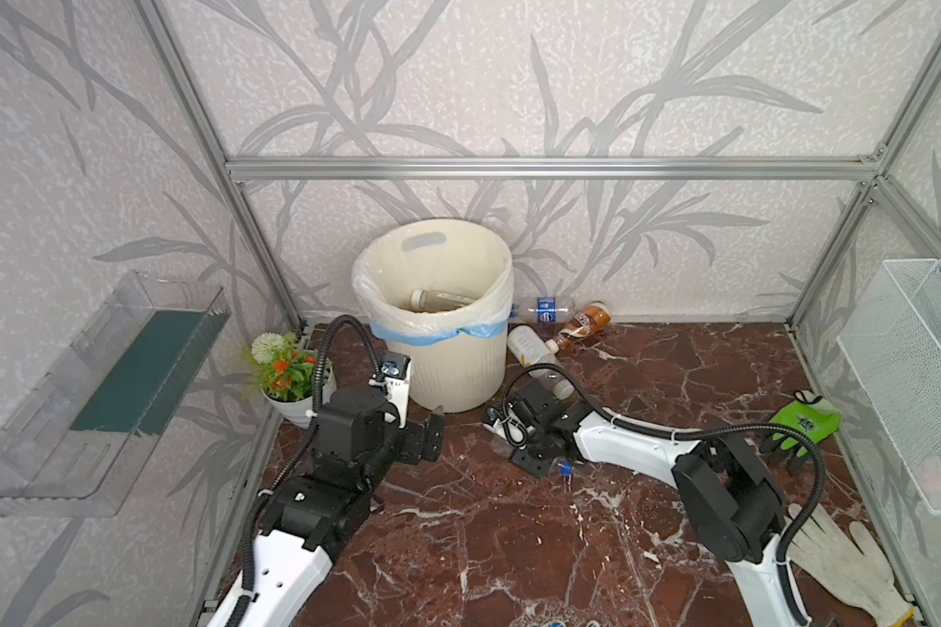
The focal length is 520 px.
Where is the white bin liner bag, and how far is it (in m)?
(416, 282), 1.075 m
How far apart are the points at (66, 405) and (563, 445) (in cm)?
63.4
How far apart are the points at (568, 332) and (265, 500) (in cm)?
76.3
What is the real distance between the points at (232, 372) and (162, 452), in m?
0.225
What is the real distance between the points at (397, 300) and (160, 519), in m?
0.539
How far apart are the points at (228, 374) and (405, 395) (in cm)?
55.4
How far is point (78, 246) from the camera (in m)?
0.675
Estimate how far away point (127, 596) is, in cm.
75.8
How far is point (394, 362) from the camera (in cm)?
63.8
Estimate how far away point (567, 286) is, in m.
1.226
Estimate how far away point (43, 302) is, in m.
0.626
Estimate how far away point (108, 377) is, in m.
0.712
